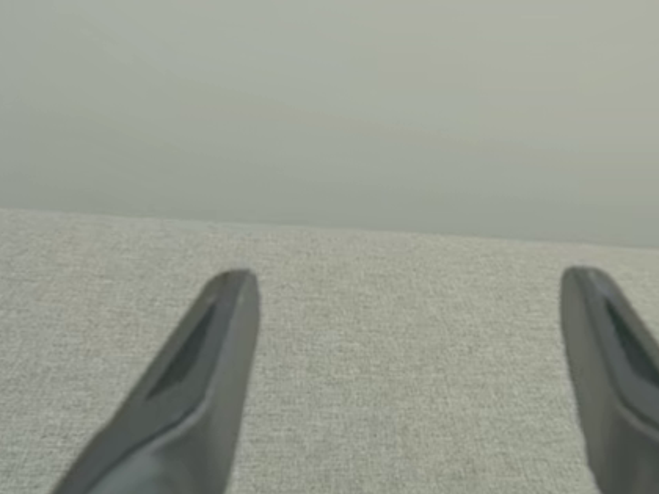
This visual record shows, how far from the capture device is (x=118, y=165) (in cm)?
71.0

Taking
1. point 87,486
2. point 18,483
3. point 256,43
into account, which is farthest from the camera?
point 256,43

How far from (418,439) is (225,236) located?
7.64 inches

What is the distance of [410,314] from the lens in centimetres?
38.3

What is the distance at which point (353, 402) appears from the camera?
0.319 m

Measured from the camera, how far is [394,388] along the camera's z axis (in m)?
0.328

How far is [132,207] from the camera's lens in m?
0.730

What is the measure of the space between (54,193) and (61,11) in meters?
0.172

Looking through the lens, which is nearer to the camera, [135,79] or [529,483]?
[529,483]

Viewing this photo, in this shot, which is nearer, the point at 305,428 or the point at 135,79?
the point at 305,428

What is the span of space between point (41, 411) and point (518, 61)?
0.491 metres

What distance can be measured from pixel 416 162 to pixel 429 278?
0.949 feet

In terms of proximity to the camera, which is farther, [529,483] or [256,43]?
[256,43]

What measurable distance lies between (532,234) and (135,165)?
0.378 meters

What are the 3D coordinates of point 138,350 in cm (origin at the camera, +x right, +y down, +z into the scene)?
(-8.2, 4.5, 33.9)

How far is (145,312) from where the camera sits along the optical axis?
0.363m

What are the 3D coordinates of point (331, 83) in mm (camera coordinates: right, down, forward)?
(3, -142, 661)

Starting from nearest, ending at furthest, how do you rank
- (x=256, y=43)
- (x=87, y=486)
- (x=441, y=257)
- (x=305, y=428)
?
1. (x=87, y=486)
2. (x=305, y=428)
3. (x=441, y=257)
4. (x=256, y=43)

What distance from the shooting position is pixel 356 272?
42.2cm

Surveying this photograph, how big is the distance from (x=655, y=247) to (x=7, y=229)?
57.6 cm

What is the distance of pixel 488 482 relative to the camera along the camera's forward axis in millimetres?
286

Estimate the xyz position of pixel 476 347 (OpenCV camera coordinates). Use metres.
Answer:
(0.070, 0.047, 0.361)

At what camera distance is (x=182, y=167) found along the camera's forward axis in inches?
27.89
